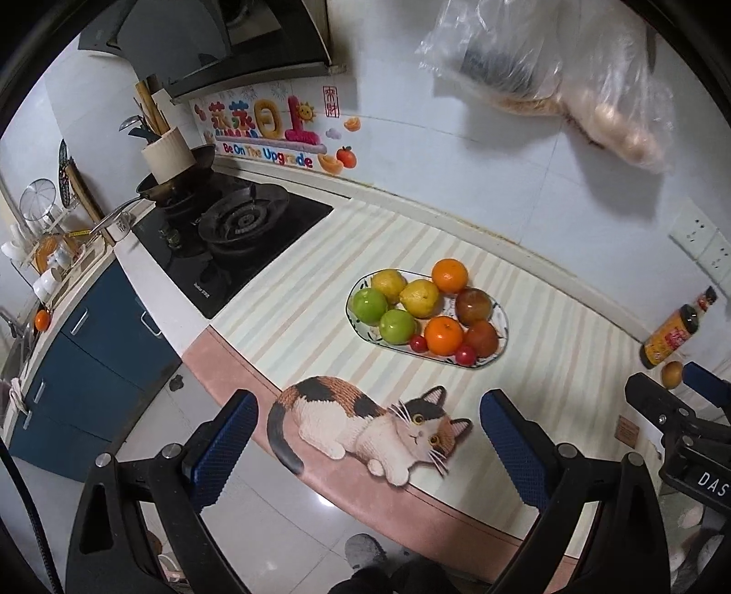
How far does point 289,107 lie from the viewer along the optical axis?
56.6 centimetres

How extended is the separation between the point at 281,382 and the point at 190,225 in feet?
1.960

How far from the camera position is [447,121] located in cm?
41.1

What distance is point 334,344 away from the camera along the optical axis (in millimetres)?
463

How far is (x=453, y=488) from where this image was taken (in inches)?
12.70

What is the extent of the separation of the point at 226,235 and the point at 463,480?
27.59 inches

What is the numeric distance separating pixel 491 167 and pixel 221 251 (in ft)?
2.013

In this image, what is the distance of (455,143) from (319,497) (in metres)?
1.237

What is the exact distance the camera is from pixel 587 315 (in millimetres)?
464

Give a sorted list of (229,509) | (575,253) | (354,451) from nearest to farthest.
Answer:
(354,451)
(575,253)
(229,509)

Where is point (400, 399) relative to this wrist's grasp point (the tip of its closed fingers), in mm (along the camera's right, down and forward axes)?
(51, 99, 274)

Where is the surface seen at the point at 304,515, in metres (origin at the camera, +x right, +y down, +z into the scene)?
(-0.256, 0.832, 0.898)

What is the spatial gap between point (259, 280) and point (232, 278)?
0.068 meters

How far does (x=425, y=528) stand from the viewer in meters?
0.291

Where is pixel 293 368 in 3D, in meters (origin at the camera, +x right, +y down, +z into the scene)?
(-0.121, 0.095, 0.439)

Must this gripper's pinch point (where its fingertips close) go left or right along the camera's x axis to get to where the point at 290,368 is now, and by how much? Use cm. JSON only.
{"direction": "left", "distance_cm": 12.5}

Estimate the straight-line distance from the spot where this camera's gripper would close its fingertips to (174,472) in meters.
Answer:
0.093

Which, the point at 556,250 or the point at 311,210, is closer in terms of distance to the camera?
the point at 556,250

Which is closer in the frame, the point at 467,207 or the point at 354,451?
the point at 354,451

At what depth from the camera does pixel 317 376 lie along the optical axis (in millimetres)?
432

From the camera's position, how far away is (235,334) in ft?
1.578

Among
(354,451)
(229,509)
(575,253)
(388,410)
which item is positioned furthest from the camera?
(229,509)

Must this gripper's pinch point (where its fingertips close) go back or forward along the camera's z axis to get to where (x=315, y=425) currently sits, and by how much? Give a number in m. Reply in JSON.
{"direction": "forward", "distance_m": 0.256}

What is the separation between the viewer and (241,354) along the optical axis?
45.8 centimetres

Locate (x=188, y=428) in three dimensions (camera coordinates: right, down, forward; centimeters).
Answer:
(-88.5, 58.3, 109.2)

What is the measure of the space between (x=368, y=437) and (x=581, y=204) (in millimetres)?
525

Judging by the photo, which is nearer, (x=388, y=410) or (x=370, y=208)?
(x=388, y=410)
